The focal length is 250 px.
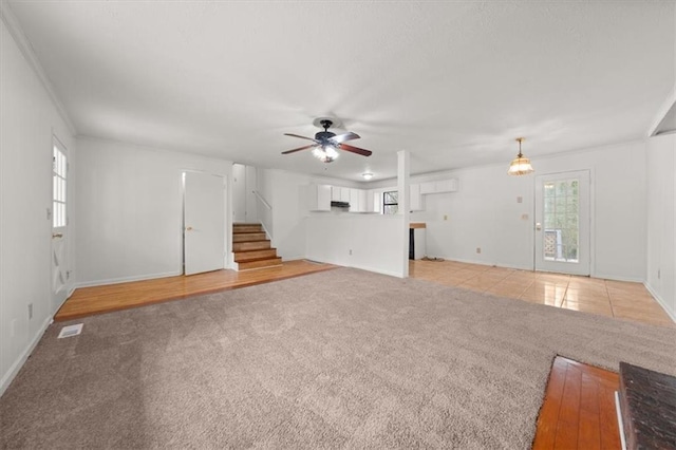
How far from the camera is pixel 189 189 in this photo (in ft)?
16.8

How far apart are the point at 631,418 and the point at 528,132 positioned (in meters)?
4.02

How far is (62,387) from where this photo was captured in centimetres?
166

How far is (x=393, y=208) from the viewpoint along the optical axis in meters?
8.82

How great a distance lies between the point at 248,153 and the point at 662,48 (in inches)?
215

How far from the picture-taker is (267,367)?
189cm

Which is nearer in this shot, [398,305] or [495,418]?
[495,418]

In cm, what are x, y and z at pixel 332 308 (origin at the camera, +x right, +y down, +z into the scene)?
(-7, 104, 311)

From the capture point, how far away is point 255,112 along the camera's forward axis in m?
3.21

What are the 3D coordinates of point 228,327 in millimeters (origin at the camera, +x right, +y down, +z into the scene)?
(-1129, 1063, 2584)

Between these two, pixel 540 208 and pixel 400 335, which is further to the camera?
pixel 540 208

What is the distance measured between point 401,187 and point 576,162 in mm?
3464

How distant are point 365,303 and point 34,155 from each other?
3.70m

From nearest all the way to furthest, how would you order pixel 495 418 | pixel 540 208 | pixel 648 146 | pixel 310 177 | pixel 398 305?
pixel 495 418 → pixel 398 305 → pixel 648 146 → pixel 540 208 → pixel 310 177

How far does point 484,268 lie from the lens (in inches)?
225

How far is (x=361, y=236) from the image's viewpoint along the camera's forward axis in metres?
5.66

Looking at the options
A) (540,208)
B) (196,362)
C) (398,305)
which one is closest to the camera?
(196,362)

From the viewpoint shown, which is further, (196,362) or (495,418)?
(196,362)

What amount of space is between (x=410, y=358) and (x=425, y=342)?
328mm

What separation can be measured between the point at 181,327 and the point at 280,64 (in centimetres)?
275

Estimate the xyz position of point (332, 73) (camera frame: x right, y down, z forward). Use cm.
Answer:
(-5, -143, 236)

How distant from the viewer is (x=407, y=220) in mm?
4812

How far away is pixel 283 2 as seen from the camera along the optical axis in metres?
1.60
